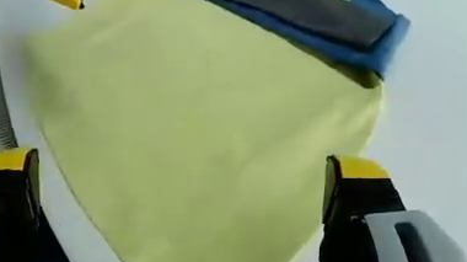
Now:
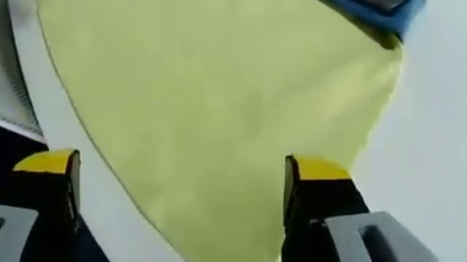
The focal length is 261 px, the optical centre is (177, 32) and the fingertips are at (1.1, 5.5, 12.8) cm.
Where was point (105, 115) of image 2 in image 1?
[88, 177]
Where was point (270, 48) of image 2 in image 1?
[243, 104]
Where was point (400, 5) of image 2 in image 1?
[380, 38]
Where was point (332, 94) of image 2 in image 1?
[307, 144]
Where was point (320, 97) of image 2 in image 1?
[295, 149]
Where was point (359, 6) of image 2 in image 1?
[336, 47]
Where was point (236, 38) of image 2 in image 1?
[209, 97]
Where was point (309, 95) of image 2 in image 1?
[284, 147]
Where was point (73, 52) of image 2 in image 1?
[58, 115]
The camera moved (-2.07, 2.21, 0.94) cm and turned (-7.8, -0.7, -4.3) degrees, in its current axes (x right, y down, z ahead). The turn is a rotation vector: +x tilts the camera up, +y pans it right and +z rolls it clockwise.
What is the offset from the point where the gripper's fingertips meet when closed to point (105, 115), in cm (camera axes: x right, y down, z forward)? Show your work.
Match in image 1: (88, 177)
Lens distortion: too large to triangulate
Estimated depth ≈ 16.3 cm
Right of the camera ≈ -4.8 cm
Down from the camera ≈ 5.5 cm
Offset = (right, down, depth) − fingertips = (-4.8, 5.5, 16.3) − (1.1, 5.5, 12.8) = (-5.9, 0.0, 3.5) cm
Between the fingers? no
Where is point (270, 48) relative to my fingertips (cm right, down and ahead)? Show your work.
Match in image 1: (243, 104)
Lens distortion: small
Corrected for the turn = (243, 104) rotated by (7.8, 0.7, 4.3) degrees = (240, 72)
Parallax in x = 240 − 270 = -30 px
Pixels from centre = 240 − 177 = 63 px
Depth = (focal length × move right − pixels from centre × move ahead) / parallax = (261 × (-2.07) − 63 × 0.94) / (-30) = (-540.27 − 59.22) / (-30) = -599.49 / (-30) = 20.0 cm
Right of the camera ≈ 7.5 cm
Down from the camera ≈ 1.3 cm
Offset = (right, down, depth) − fingertips = (7.5, 1.3, 20.0) − (1.1, 5.5, 12.8) = (6.4, -4.2, 7.2) cm
Between the fingers? no
